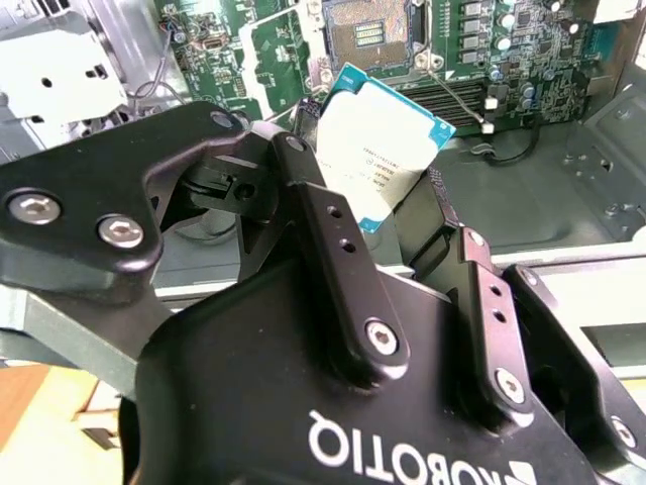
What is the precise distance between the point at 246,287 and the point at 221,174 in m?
0.05

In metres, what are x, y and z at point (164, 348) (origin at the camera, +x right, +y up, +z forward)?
(-0.026, -0.018, 0.065)

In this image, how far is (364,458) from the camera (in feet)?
0.20

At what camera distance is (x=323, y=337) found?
7.6cm

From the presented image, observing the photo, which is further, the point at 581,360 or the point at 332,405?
the point at 581,360

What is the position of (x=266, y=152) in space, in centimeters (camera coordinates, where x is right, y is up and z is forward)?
(-1.7, 2.6, 12.3)

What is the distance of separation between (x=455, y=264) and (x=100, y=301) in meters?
0.10

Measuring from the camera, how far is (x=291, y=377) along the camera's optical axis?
67mm

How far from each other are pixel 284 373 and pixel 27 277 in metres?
0.05

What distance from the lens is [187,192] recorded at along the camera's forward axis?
0.11m

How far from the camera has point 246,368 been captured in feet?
0.21

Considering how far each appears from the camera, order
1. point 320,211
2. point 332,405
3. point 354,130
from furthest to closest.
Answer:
point 354,130
point 320,211
point 332,405

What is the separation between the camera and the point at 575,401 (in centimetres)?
10.1

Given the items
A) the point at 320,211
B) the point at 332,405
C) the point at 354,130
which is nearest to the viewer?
the point at 332,405

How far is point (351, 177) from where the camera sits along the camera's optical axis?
15.2 cm

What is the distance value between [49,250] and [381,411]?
0.06 metres

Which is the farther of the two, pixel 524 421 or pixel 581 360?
pixel 581 360

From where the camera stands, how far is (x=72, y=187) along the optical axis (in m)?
0.07

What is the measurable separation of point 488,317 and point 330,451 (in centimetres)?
5.3

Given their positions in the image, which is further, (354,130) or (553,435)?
(354,130)

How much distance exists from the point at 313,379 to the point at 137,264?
3.7cm

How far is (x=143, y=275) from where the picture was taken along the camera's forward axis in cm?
7.2

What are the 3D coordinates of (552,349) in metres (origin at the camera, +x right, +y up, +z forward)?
(0.066, -0.032, 0.113)
